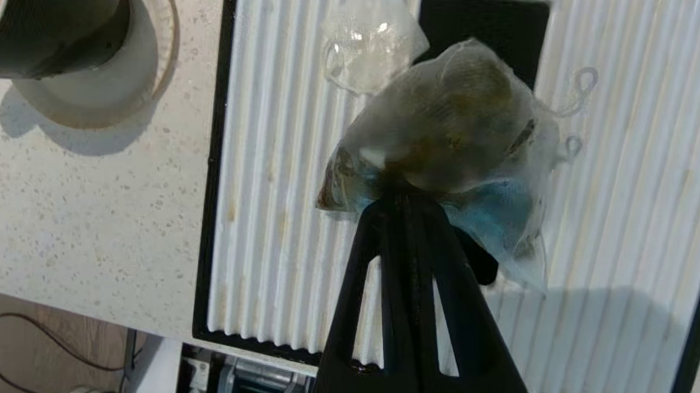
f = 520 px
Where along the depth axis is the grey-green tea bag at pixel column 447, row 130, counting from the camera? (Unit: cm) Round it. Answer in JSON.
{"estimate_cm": 11}
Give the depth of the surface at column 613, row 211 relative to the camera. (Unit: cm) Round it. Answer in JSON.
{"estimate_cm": 26}
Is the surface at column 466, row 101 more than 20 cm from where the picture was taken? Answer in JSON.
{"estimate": false}
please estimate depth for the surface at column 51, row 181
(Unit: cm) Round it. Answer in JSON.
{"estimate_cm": 33}
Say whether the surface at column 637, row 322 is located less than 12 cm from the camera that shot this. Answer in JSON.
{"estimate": false}
